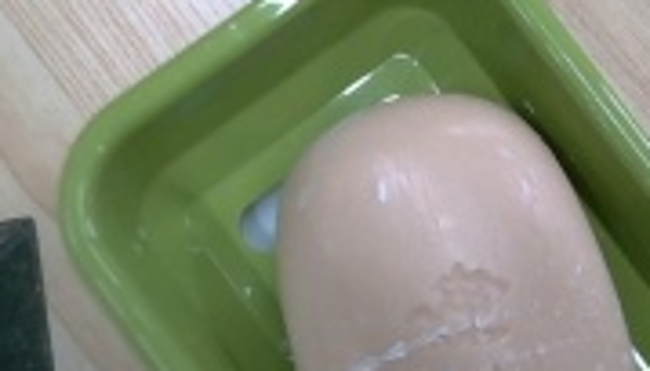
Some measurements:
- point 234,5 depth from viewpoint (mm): 175
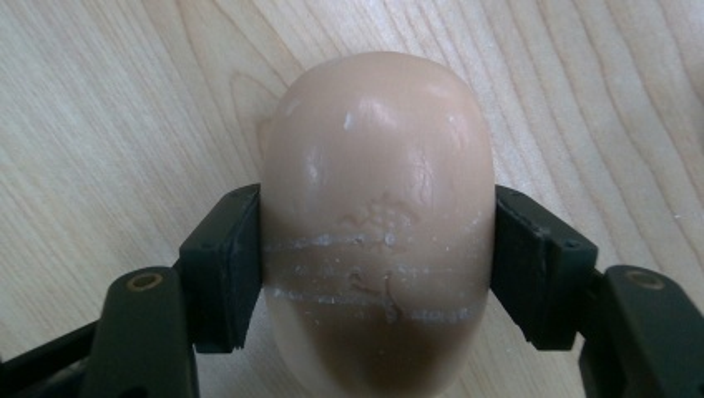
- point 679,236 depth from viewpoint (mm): 110
